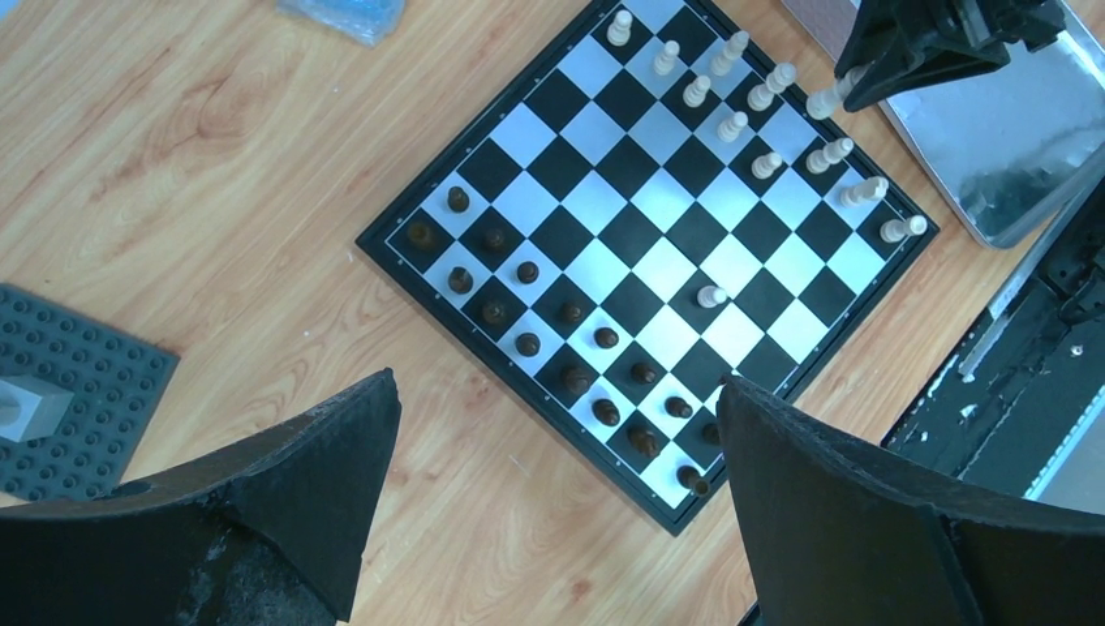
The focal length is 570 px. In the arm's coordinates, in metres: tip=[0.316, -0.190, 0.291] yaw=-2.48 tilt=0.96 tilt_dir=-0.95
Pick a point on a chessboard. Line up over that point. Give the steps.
Chessboard: at (588, 211)
Spot straight below the gripper: (537, 367)
Gap right in the picture ~ 0.035 m
Gap up in the picture ~ 0.113 m
Picture right, in the arm's axes = (cos(yaw), sin(yaw)) = (cos(-2.48), sin(-2.48)) = (-0.789, -0.614)
Picture up, in the arm's axes = (-sin(yaw), cos(yaw)) = (0.614, -0.789)
Move = gap right * picture right + gap up * picture up = 0.035 * (-0.789, -0.614) + 0.113 * (0.614, -0.789) = (0.042, -0.111) m
Target = tip + move = (0.316, -0.190) + (0.042, -0.111) = (0.358, -0.301) m
Distance to move = sqrt(0.042**2 + (-0.111)**2) = 0.119 m
Already lined up (within 0.02 m)? 0.119 >= 0.02, so no
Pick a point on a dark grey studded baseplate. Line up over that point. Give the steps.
Dark grey studded baseplate: at (59, 348)
Spot straight below the gripper: (537, 367)
Gap right in the picture ~ -0.330 m
Gap up in the picture ~ 0.008 m
Picture right, in the arm's axes = (cos(yaw), sin(yaw)) = (cos(-2.48), sin(-2.48)) = (-0.789, -0.614)
Picture up, in the arm's axes = (-sin(yaw), cos(yaw)) = (0.614, -0.789)
Move = gap right * picture right + gap up * picture up = -0.330 * (-0.789, -0.614) + 0.008 * (0.614, -0.789) = (0.265, 0.196) m
Target = tip + move = (0.316, -0.190) + (0.265, 0.196) = (0.581, 0.006) m
Distance to move = sqrt(0.265**2 + 0.196**2) = 0.330 m
Already lined up (within 0.02 m)? 0.330 >= 0.02, so no
